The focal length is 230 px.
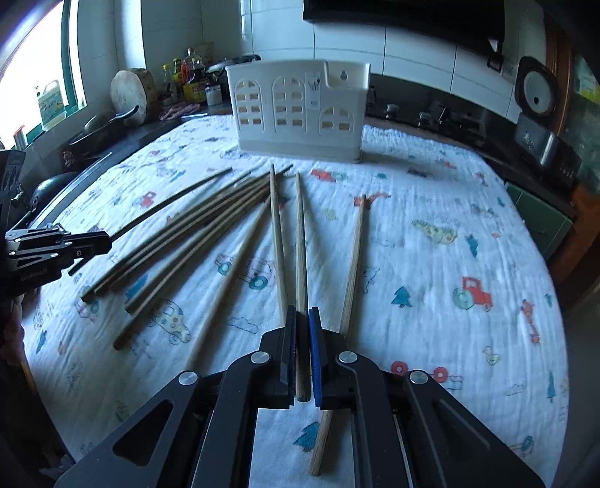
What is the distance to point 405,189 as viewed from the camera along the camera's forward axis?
9.86 inches

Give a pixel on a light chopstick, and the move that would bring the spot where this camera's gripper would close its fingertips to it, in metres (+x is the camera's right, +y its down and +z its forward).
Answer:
(300,239), offset (0.000, -0.049, 0.053)

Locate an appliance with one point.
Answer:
(537, 94)

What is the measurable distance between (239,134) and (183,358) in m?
0.311

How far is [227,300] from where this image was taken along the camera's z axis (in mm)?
154

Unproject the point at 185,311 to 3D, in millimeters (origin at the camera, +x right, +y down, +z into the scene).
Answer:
(-81, 39, 147)

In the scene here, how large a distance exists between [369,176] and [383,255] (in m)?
0.133

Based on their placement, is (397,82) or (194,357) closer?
(194,357)

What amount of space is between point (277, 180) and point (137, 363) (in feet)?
0.755

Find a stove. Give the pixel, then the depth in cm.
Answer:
(442,115), 57.5 cm

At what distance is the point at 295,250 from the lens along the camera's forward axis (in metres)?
0.183

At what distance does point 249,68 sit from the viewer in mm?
221

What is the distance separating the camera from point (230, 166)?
0.293m

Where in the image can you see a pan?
[101,125]

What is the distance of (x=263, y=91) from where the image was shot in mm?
243

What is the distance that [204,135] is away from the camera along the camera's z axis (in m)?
0.415

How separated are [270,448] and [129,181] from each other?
41.1 centimetres

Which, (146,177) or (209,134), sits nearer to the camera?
(146,177)

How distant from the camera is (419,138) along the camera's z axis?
0.399 metres

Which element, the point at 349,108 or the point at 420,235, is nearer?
the point at 420,235

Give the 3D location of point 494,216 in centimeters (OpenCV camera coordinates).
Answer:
(26.4, -5.3, 22.5)
